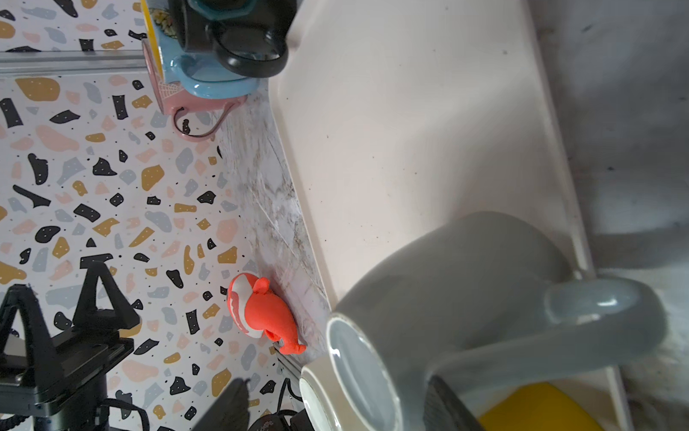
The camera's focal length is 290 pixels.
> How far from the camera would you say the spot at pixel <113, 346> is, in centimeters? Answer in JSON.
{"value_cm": 31.1}
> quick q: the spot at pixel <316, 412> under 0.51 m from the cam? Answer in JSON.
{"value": true}
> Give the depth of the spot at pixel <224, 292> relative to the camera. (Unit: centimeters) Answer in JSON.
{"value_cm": 73.5}
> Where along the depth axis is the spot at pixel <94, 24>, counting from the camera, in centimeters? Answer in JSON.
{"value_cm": 56.9}
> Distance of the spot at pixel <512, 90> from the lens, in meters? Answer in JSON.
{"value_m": 0.140}
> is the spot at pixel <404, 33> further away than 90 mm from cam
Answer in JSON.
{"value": true}
